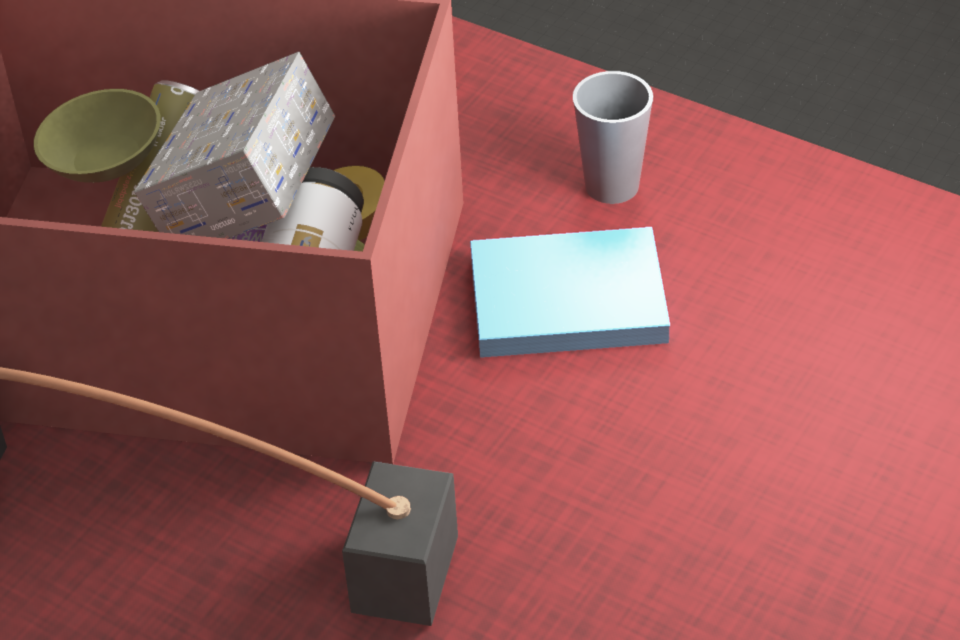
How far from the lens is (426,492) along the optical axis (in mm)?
1453

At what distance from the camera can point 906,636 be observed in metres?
1.442

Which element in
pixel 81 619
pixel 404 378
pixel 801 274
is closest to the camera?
pixel 81 619

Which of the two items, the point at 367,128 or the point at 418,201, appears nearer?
the point at 418,201

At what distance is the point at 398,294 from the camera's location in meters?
1.524

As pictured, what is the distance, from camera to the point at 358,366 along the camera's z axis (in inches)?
58.84

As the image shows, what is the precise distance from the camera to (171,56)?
5.585ft

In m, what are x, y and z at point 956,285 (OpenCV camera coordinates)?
(0.394, -0.029, 1.683)

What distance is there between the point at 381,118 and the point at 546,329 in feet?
0.772

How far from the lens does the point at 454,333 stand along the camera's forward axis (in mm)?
1668

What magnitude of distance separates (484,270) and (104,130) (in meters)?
0.329

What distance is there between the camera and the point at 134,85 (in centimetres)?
173.3

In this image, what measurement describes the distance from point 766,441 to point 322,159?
0.464 metres

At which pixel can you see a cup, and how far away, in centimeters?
(612, 133), 170.0 centimeters

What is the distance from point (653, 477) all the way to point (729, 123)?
421 millimetres

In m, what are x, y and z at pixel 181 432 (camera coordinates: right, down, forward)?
(-0.233, 0.088, 1.587)

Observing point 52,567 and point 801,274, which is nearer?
point 52,567

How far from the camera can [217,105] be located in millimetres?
1571
